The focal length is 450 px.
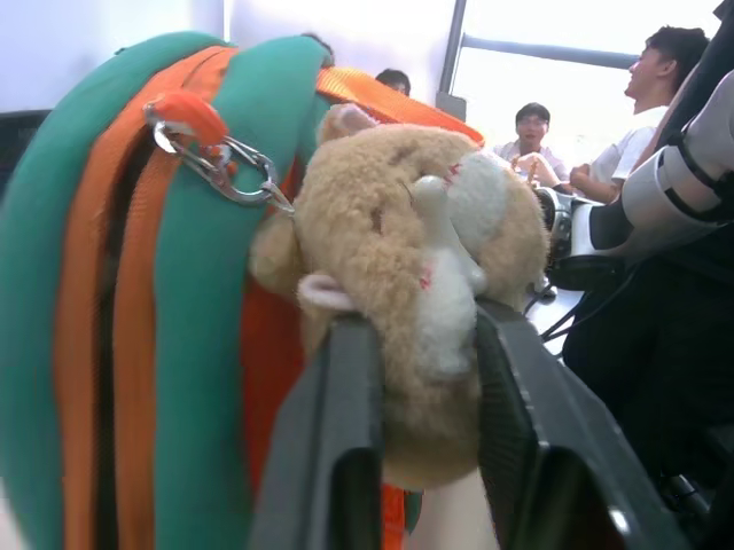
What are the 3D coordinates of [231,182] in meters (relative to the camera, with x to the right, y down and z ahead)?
(-0.030, -0.021, 0.101)

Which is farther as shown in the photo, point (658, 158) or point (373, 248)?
point (658, 158)

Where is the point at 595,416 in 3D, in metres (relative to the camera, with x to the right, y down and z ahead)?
(0.033, 0.020, 0.064)

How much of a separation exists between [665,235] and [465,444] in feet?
1.081

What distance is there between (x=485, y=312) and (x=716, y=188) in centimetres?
29.5

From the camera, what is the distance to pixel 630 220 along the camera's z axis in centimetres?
34.3

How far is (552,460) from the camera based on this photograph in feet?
0.200

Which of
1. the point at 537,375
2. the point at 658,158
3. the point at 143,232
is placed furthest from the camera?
the point at 658,158

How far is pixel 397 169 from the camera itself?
9.6 centimetres

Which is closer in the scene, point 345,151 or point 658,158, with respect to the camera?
point 345,151

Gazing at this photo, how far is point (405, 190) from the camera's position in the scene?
9.3cm

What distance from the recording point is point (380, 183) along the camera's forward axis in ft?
0.305

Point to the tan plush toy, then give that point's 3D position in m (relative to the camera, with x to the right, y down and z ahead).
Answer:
(424, 264), at (0.011, -0.002, 0.087)

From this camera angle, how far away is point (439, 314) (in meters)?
0.082

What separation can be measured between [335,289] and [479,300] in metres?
0.030

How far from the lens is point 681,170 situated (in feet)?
0.980

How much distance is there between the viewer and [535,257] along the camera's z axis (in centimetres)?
10.2
